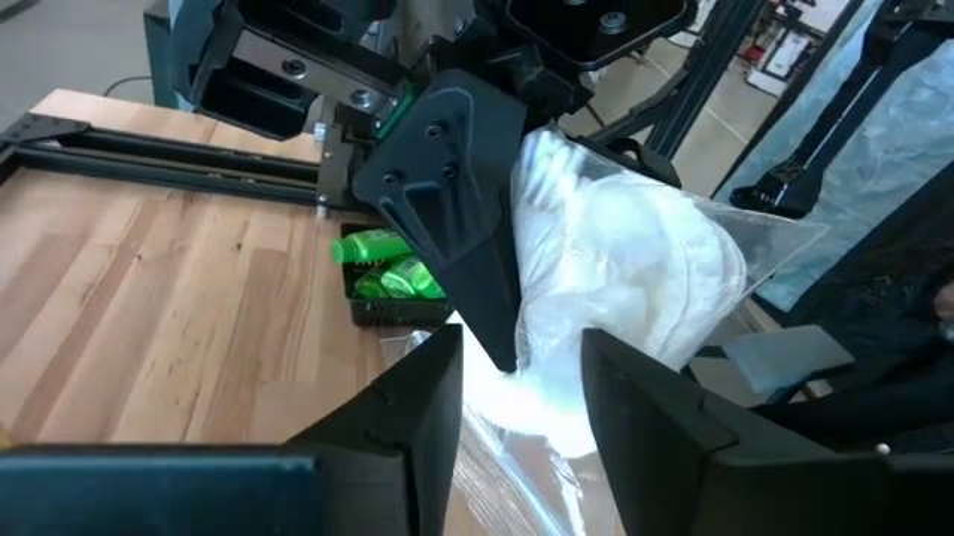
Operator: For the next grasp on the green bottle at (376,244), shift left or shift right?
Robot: left
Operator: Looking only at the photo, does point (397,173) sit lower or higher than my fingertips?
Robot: Higher.
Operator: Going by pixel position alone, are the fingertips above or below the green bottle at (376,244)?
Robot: Below.
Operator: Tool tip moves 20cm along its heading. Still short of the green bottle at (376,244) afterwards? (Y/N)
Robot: Y.
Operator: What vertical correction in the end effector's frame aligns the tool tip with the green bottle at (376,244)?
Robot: 7.9cm down.
